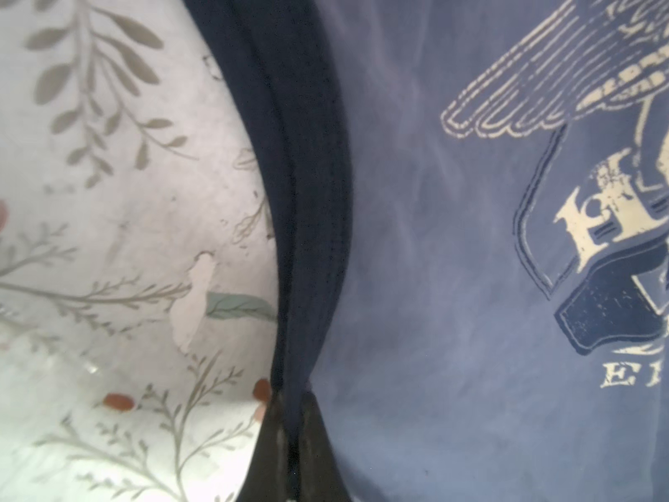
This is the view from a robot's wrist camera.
[request] whats closer to the camera point <558, 79> or point <18, 270>
a. point <558, 79> b. point <18, 270>
[reply] b. point <18, 270>
[request] How far off is point <231, 263> from whoever took this picture?
a. 14.5 centimetres b. 8.3 centimetres
[reply] b. 8.3 centimetres
[request] Determine whether point <277, 429> is positioned at a distance of less than 3.8 centimetres from the camera.
a. No b. Yes
[reply] a. No
[request] In the actual world, point <277, 429> is how far from point <18, 270>?
a. 13.2 centimetres b. 22.4 centimetres c. 38.0 centimetres d. 7.8 centimetres
[reply] d. 7.8 centimetres
[request] I need the actual distance from point <558, 79> to point <40, 443>, not the on-screen one.
a. 20.2 centimetres b. 11.1 centimetres c. 36.7 centimetres
[reply] a. 20.2 centimetres
[request] the depth at point <519, 270>?
a. 27.5 centimetres b. 59.0 centimetres c. 5.9 centimetres d. 12.8 centimetres
[reply] d. 12.8 centimetres
[request] Can you tell how far point <252, 376> is from the camera?
a. 14.6 centimetres b. 22.8 centimetres c. 9.4 centimetres d. 35.7 centimetres
[reply] c. 9.4 centimetres
[request] Depth estimate for point <40, 443>, please.
a. 7.3 centimetres b. 5.2 centimetres c. 3.7 centimetres
[reply] a. 7.3 centimetres
